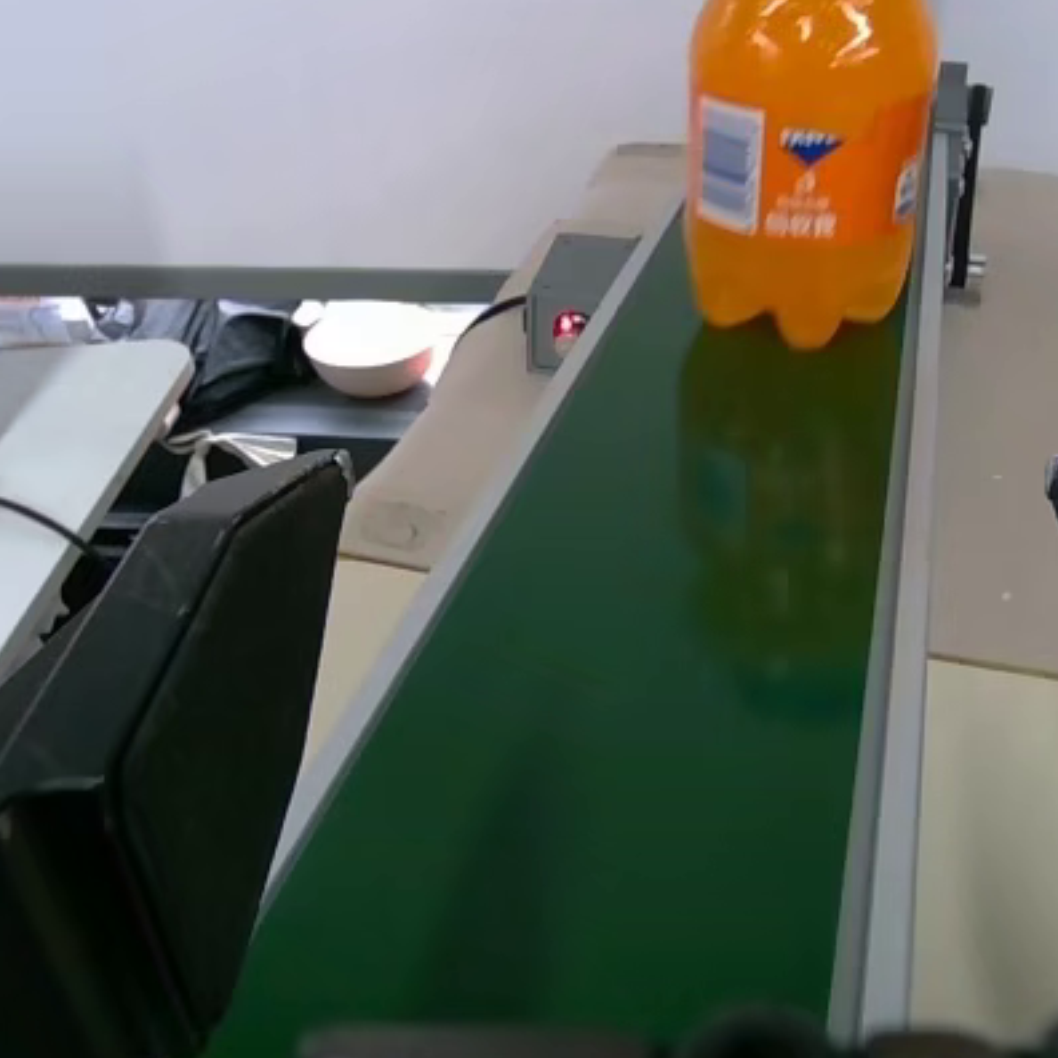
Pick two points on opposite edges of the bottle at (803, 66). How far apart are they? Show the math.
Physical size ≈ 5.8 cm
Endpoints: (690, 59), (932, 75)
Apparent size = √((932 − 690)² + (75 − 59)²) = 243 px
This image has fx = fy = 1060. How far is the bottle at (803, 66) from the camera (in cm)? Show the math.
Depth = focal length × physical size / apparent size = 1060 × 5.8 / 243 = 25.3 cm
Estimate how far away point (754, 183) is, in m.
0.255
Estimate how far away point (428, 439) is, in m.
0.358
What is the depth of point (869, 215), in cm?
25.7
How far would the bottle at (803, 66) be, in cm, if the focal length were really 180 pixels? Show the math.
Depth = focal length × physical size / apparent size = 180 × 5.8 / 243 = 4.3 cm
